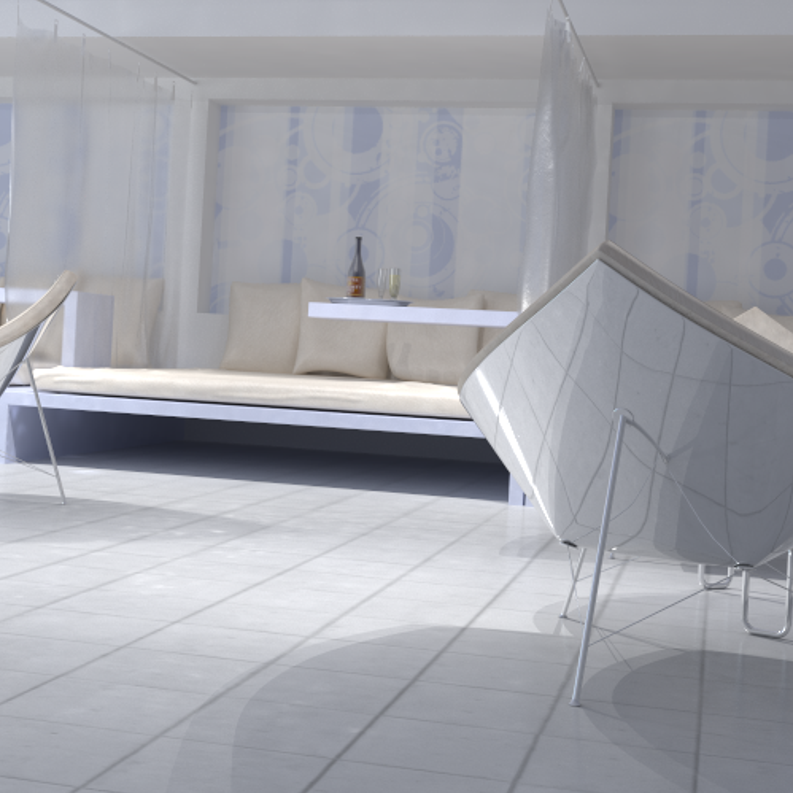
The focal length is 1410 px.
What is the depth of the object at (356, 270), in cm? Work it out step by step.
Edge pixels: (357, 235), (355, 298)
True size ≈ 28.8 cm
Apparent size = √((357 − 355)² + (298 − 235)²) = 63 px
Distance from the camera = focal length × true size / apparent size = 1410 × 28.8 / 63 = 644.6 cm
